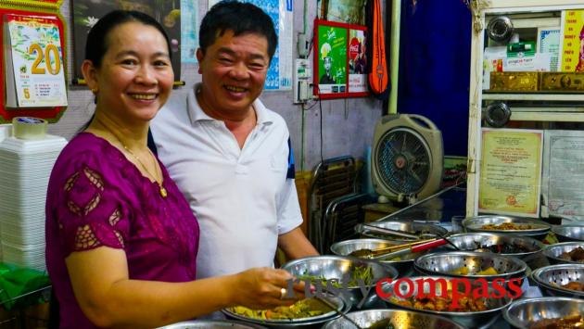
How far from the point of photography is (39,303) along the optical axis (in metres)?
2.12

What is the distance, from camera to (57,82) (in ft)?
8.39

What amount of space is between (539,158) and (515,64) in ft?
1.81

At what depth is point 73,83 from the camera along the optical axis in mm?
2701

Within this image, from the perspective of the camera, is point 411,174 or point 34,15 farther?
point 411,174

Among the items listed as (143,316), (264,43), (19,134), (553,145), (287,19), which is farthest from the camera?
(287,19)

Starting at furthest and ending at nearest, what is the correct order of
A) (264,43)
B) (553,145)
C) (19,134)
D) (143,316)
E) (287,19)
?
1. (287,19)
2. (553,145)
3. (19,134)
4. (264,43)
5. (143,316)

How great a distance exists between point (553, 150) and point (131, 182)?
2657 mm

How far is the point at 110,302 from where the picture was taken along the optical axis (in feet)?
4.07

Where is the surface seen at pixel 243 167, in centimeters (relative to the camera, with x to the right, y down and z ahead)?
(-16, 1, 192)

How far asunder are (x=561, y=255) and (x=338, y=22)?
119 inches

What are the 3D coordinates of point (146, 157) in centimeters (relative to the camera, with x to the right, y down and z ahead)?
(-39, -2, 156)

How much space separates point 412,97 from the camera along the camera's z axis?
18.2 feet

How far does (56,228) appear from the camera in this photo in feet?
4.21

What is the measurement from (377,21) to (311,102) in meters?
1.19

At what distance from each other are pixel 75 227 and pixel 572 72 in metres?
2.85

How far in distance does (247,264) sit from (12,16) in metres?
1.43

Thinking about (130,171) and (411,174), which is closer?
(130,171)

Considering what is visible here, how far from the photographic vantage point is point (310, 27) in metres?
4.52

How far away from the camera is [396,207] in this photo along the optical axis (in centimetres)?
459

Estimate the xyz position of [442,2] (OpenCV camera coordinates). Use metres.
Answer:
(1.36, -1.46, 5.27)

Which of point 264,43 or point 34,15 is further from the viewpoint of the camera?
point 34,15

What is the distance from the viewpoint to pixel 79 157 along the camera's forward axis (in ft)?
4.30
